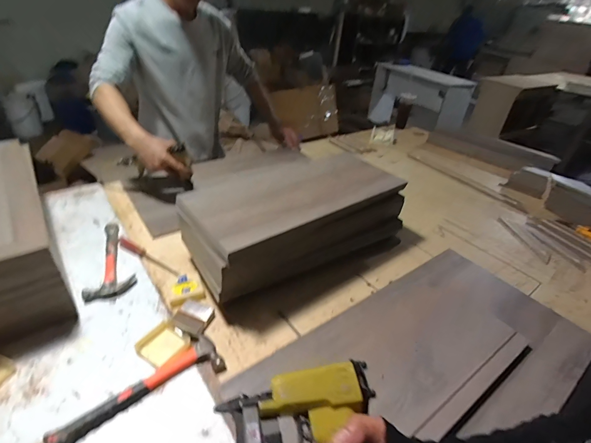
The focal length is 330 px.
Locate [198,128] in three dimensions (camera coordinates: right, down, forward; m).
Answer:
(-0.351, -0.338, 1.183)

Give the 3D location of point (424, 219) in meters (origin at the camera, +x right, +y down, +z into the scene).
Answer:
(0.414, -0.006, 1.044)

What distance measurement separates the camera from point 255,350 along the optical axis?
623mm

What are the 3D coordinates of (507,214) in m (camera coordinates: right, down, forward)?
(0.719, -0.023, 1.108)

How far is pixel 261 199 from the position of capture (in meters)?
0.74

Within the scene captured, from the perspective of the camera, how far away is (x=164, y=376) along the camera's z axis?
0.55 metres

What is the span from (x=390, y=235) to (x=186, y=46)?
86.1 cm

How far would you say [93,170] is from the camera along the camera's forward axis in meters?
2.01

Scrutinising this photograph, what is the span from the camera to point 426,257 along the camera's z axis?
0.90m

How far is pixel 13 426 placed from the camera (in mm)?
481

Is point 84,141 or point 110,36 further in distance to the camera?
point 84,141

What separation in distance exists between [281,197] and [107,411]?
0.50m

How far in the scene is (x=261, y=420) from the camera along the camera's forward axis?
0.30 meters

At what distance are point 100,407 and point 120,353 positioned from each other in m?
0.11

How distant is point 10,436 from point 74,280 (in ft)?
1.00

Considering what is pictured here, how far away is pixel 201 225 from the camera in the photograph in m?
0.63

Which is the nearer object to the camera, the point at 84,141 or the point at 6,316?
the point at 6,316

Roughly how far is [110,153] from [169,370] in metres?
1.86

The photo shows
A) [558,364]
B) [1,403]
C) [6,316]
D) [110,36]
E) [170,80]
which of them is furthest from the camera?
[170,80]

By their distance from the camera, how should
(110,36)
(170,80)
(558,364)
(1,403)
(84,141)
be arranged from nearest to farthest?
1. (1,403)
2. (558,364)
3. (110,36)
4. (170,80)
5. (84,141)

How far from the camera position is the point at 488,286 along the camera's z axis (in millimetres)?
813

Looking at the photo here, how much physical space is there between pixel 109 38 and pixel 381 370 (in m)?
1.10

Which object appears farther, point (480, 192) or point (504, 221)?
point (480, 192)
